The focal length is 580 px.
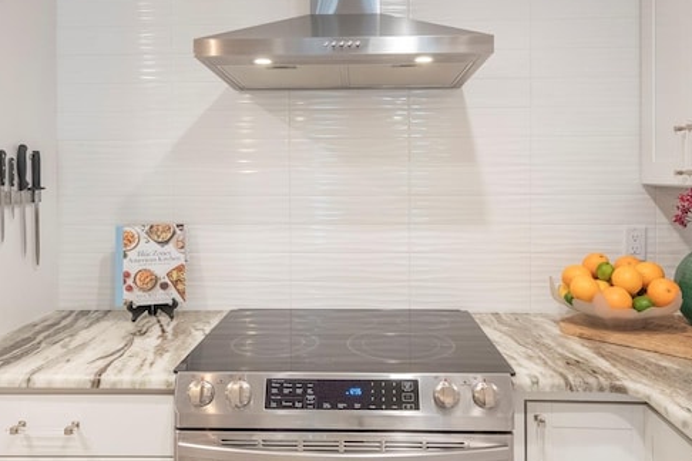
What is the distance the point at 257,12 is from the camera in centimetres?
198

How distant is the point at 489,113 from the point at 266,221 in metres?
0.83

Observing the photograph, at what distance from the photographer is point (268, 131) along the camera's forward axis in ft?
6.53

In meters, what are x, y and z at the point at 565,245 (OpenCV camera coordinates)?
(0.74, 0.05, 1.94)

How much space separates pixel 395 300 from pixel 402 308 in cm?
3

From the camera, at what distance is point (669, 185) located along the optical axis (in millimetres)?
1707

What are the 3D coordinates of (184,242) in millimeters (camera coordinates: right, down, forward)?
(-529, 40, 1930)

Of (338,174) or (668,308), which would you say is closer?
(668,308)

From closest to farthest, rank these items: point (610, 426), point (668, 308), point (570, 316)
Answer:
1. point (610, 426)
2. point (668, 308)
3. point (570, 316)

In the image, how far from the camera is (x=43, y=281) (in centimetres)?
194

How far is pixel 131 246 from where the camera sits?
1.86 m

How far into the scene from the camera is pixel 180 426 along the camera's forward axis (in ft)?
4.32

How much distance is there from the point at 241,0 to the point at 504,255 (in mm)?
1234

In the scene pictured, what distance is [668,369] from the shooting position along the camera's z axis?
1327 millimetres

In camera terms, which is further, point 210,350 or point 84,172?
point 84,172

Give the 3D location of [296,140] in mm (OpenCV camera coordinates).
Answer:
(-166, -306, 1988)

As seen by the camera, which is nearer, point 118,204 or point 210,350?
point 210,350

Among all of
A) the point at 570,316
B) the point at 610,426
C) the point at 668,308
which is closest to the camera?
the point at 610,426

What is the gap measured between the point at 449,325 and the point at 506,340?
0.20m

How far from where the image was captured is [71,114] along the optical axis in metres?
2.01

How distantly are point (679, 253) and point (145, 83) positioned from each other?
1886 millimetres

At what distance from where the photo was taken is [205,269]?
6.60 ft

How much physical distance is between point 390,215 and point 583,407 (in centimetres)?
89
